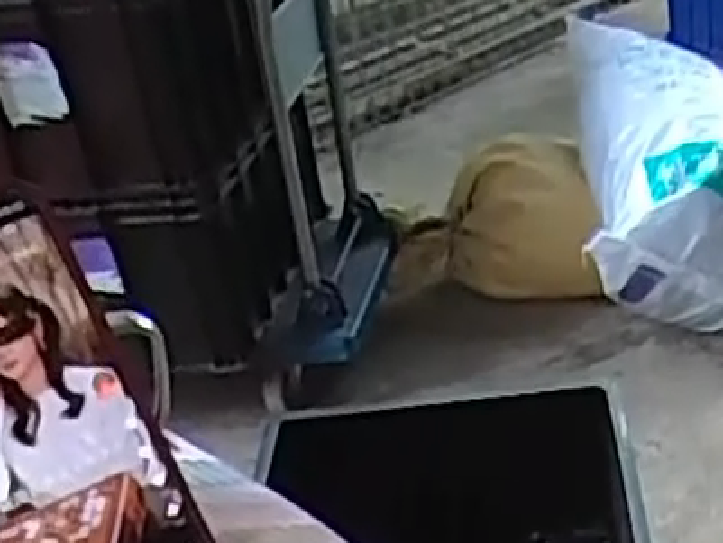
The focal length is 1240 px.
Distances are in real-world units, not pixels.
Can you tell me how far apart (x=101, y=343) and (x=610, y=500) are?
1.139 metres

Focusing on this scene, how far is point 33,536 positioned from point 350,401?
174.2 centimetres

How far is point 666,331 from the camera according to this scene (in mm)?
2224

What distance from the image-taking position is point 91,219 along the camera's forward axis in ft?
6.333

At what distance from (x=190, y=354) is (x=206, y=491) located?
4.763ft

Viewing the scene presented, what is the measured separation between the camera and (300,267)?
2.173m

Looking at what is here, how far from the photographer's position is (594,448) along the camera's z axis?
57.94 inches

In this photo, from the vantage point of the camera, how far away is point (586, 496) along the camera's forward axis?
1502 millimetres

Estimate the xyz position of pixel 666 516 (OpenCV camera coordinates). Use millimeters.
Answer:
(437, 354, 1732)

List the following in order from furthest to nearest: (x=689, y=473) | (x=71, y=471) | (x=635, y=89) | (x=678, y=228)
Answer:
(x=635, y=89), (x=678, y=228), (x=689, y=473), (x=71, y=471)

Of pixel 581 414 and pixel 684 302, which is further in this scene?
pixel 684 302

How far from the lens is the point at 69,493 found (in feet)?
1.479

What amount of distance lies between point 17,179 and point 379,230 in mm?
644

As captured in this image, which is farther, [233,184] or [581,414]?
[233,184]

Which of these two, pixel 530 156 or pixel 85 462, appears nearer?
pixel 85 462

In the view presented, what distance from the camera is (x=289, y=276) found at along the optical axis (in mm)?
2160

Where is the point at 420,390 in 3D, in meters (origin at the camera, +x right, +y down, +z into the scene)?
(0.106, 0.213, 2.217)

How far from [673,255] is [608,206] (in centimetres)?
24.4

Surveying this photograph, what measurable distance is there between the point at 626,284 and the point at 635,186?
23.5 cm

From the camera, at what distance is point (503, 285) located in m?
2.361

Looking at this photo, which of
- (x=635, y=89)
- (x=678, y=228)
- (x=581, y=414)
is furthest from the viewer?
(x=635, y=89)

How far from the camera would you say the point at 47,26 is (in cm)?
183.8

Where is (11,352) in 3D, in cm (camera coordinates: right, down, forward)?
(-11.8, 2.8, 44.9)
